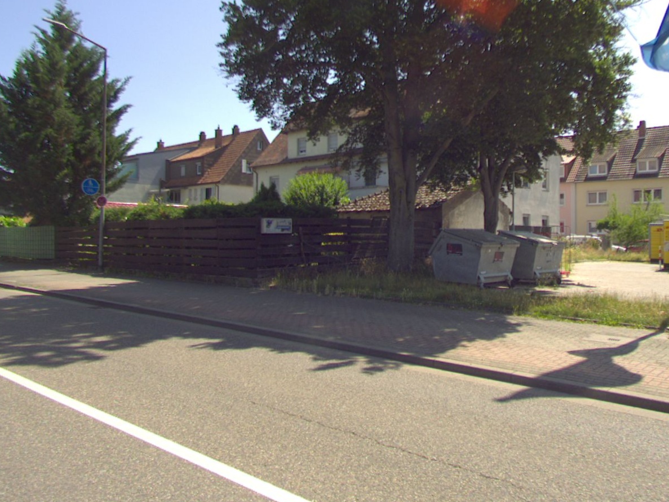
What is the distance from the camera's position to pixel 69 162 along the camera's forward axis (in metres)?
23.8

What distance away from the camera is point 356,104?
18.2 metres

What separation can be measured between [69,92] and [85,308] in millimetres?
14656

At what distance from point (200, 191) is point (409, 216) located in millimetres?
40518

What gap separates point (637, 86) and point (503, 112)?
10.8 feet

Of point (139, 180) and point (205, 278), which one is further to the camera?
point (139, 180)

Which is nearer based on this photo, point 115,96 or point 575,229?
point 115,96

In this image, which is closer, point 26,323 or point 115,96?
point 26,323

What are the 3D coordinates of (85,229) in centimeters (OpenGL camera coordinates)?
(-974, 84, -2293)

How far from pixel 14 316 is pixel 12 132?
46.3 feet

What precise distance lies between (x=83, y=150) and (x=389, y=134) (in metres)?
14.6

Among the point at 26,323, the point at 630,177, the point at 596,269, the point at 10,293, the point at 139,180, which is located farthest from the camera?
the point at 139,180

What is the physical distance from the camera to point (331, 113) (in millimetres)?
17124

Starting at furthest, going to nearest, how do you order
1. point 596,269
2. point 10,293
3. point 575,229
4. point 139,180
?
point 139,180
point 575,229
point 596,269
point 10,293

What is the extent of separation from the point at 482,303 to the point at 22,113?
21.4 metres

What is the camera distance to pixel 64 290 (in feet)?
51.6

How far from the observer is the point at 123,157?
25681 millimetres

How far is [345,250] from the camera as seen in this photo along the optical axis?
17.9m

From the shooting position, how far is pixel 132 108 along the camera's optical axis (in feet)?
86.1

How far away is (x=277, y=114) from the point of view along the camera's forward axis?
572 inches

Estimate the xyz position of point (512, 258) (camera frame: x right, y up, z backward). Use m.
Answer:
(4.84, -0.19, -14.95)

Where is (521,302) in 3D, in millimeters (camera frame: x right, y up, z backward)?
(3590, -957, -10614)

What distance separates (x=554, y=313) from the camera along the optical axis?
9.54 metres
